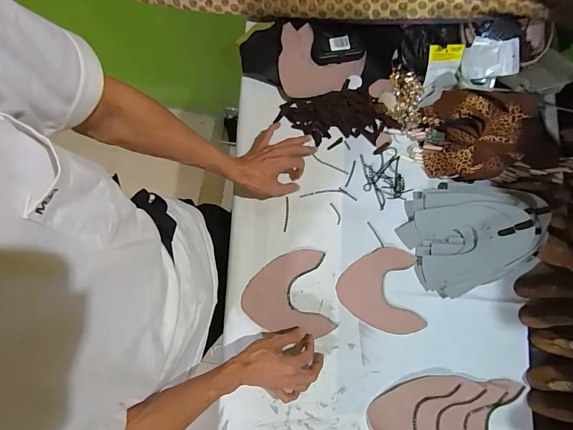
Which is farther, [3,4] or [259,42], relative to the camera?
[259,42]

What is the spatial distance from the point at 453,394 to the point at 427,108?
0.555m

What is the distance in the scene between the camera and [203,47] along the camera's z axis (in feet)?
4.011

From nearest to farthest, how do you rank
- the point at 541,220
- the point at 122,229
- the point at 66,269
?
the point at 66,269, the point at 122,229, the point at 541,220

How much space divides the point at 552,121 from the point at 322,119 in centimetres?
51.2

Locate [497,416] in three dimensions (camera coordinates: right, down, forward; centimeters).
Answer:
(38.6, 36.9, 60.3)

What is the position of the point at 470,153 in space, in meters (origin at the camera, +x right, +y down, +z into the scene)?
(0.350, -0.117, 0.626)

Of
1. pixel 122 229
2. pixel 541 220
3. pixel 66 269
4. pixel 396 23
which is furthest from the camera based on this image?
pixel 396 23

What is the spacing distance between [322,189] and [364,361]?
341mm

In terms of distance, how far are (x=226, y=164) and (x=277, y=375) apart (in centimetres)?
35.0

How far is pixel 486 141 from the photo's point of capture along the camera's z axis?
61.9 cm

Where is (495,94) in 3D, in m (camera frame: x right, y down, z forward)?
(0.410, -0.238, 0.649)

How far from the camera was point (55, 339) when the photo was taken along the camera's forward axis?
217 millimetres

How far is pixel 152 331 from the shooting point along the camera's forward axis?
372mm

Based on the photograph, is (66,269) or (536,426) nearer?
(66,269)

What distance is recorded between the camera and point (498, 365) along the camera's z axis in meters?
0.619

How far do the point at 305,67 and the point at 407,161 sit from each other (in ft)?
0.957

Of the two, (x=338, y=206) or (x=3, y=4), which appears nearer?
(x=3, y=4)

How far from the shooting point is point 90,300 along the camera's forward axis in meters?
0.260

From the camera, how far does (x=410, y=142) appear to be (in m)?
0.705

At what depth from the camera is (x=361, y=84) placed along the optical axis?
0.715 meters

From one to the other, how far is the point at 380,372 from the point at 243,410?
10.27 inches

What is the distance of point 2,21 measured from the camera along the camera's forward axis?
0.226 m
